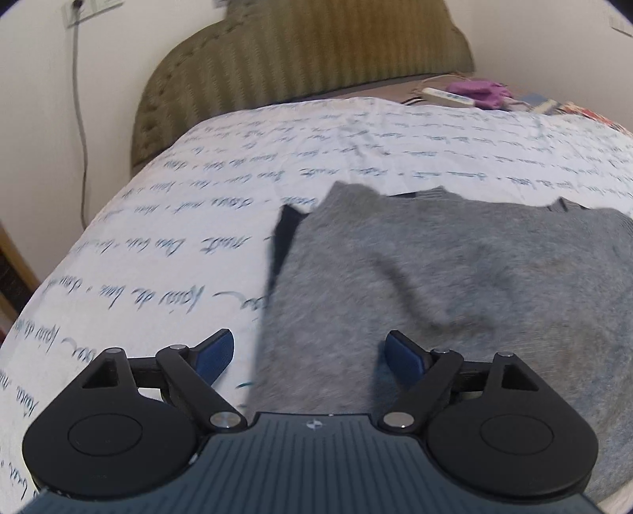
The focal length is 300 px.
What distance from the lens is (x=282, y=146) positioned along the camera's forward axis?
412 millimetres

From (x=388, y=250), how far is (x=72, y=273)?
31.0cm

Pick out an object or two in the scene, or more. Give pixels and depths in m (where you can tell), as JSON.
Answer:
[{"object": "cable", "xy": [79, 119]}, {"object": "grey knit sweater", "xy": [455, 277], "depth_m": 0.176}, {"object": "dark strip", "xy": [283, 245]}, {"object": "white bedspread", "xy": [178, 245], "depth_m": 0.250}]

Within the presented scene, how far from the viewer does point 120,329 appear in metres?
0.183

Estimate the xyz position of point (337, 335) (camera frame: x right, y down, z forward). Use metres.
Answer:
(0.013, 0.037, 0.151)

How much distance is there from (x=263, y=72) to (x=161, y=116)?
1.096ft

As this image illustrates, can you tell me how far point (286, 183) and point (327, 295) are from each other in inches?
7.34

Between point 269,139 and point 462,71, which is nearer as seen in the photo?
point 269,139

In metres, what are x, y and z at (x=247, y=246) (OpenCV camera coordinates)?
(-0.053, -0.015, 0.240)

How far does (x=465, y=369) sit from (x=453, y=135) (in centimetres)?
42.6

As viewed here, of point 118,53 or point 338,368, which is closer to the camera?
point 338,368

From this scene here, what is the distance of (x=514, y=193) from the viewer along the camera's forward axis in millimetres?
264

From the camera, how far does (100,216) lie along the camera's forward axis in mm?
341

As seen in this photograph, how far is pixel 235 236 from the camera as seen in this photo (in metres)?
0.252

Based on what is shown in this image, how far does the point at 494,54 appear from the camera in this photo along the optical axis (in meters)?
1.320

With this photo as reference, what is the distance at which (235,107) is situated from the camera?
75.2cm

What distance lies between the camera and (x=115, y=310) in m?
0.196

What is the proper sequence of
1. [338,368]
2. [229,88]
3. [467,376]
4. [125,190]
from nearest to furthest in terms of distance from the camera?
[467,376] → [338,368] → [125,190] → [229,88]
